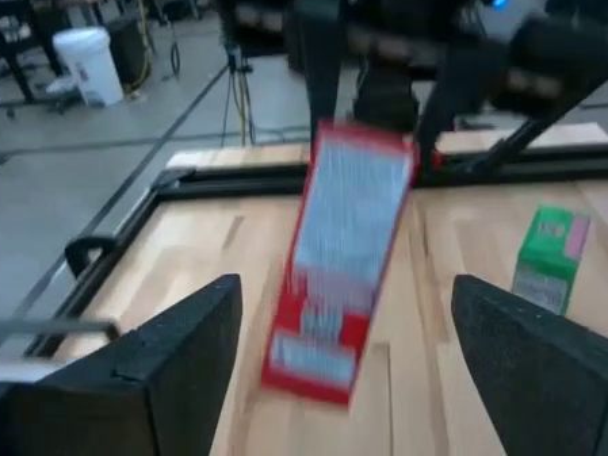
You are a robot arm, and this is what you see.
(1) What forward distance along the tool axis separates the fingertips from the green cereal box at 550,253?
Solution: The along-axis distance from the fingertips to the green cereal box at 550,253 works out to 20.1 cm.
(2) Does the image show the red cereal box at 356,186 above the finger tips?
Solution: Yes.
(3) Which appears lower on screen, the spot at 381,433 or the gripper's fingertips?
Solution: In the camera image, the spot at 381,433 appears lower than the gripper's fingertips.
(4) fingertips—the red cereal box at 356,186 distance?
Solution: The separation between the fingertips and the red cereal box at 356,186 measures 7.3 cm.
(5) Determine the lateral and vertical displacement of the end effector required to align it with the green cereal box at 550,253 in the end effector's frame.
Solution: The alignment correction needed for the green cereal box at 550,253 in the gripper's frame is 17.0 cm right and 8.2 cm down.
